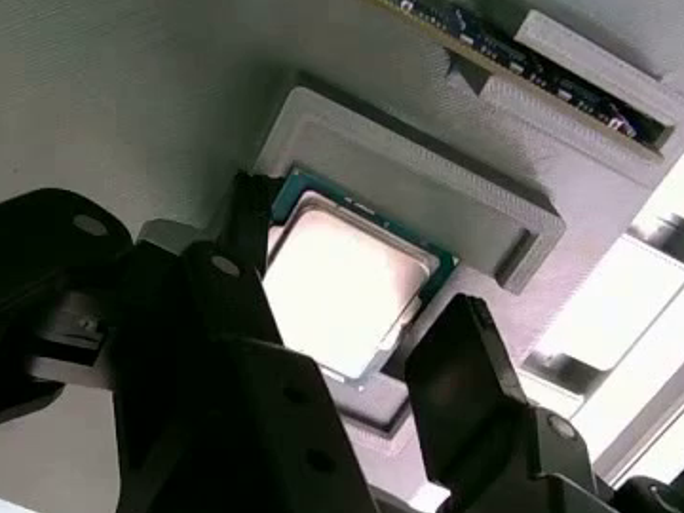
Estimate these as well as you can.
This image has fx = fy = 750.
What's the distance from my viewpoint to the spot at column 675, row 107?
4.9 inches
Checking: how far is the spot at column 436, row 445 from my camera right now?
5.4 inches
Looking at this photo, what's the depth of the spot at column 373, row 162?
5.6 inches
